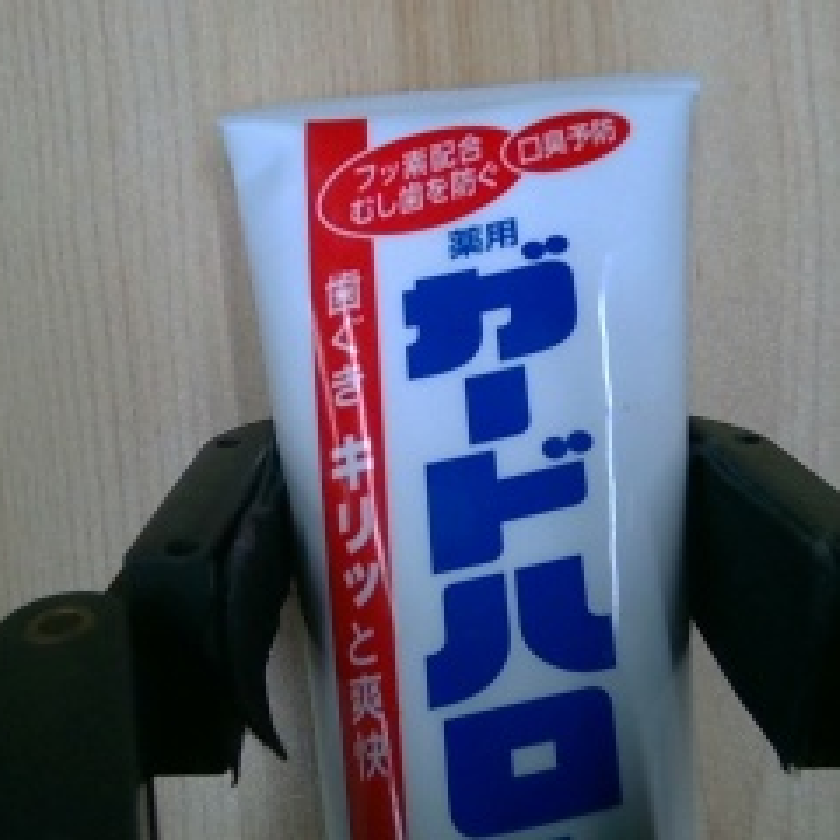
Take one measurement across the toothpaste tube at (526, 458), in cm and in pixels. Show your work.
Physical span ≈ 4.1 cm
Opposite edges: (285, 458), (684, 458)
Span in pixels = 684 - 285 = 399 px
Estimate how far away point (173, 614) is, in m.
0.065
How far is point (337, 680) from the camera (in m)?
0.076
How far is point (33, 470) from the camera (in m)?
0.110
